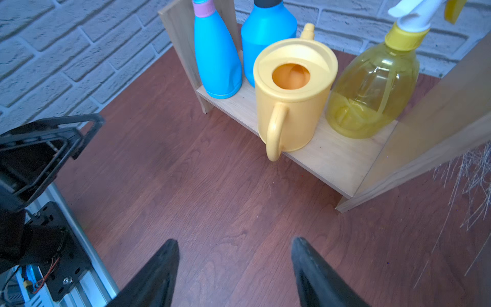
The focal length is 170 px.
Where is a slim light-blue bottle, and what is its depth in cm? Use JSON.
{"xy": [215, 50], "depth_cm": 28.3}
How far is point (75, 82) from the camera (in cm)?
51.3
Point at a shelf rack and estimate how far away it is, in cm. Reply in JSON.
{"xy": [413, 144], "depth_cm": 15.9}
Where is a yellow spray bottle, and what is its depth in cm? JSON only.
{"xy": [374, 86], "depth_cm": 20.2}
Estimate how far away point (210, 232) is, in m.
0.327
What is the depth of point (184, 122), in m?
0.461
